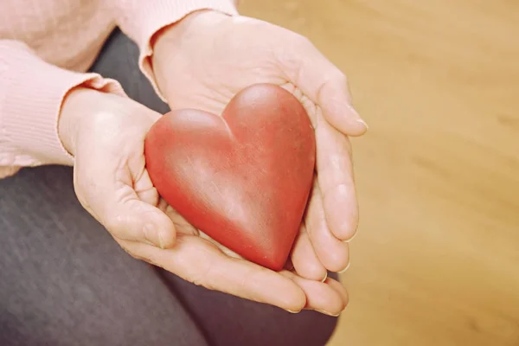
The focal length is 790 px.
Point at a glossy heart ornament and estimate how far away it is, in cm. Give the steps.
Location: (238, 170)
Opposite edges: (170, 112), (298, 229)
Apparent span = √((298 - 170)² + (229 - 112)²) = 173 px
Real span ≈ 9.3 cm
Depth = focal length · real span / apparent span = 790 · 9.3 / 173 = 42.5 cm
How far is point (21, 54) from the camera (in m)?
0.457
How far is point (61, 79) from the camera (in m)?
0.454
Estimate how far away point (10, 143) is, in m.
0.460
